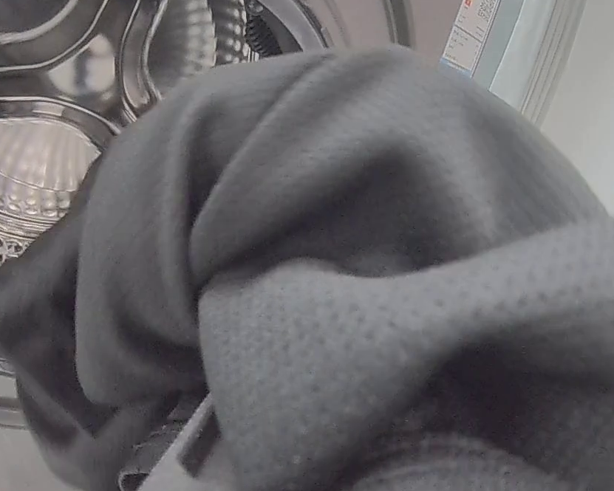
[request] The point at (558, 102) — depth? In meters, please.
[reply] Approximately 1.933 m.
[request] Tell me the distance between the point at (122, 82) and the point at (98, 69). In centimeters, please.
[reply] Roughly 3.4 cm in a straight line.
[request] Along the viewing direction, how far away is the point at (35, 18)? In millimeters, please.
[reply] The point at (35, 18) sits about 305 mm away.
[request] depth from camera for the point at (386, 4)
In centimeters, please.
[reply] Roughly 22.7 cm.
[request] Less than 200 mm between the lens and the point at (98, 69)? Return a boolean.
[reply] False
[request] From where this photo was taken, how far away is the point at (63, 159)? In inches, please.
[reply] Its depth is about 17.1 in.
